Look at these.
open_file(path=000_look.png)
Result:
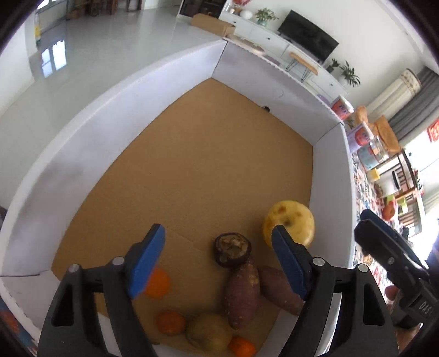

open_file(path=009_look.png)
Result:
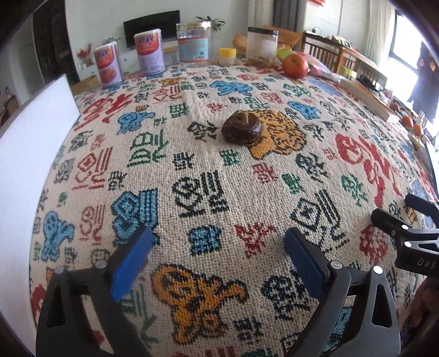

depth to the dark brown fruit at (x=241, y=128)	15.3 cm
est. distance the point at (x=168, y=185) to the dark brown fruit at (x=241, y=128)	8.4 cm
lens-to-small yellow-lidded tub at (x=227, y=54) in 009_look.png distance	33.9 cm
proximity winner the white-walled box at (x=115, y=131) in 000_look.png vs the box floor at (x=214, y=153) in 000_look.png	the white-walled box
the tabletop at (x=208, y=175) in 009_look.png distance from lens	14.4 cm
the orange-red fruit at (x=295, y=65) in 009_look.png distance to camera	29.4 cm
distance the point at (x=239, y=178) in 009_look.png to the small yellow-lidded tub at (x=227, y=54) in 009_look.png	37.2 cm
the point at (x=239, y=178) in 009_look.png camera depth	14.3 cm
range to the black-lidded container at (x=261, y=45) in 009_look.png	32.5 cm
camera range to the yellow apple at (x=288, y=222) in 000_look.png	17.1 cm
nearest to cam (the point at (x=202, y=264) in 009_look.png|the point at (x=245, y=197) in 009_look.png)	the point at (x=202, y=264) in 009_look.png
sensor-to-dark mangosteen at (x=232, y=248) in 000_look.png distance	17.4 cm
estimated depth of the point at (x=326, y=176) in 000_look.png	26.0 cm
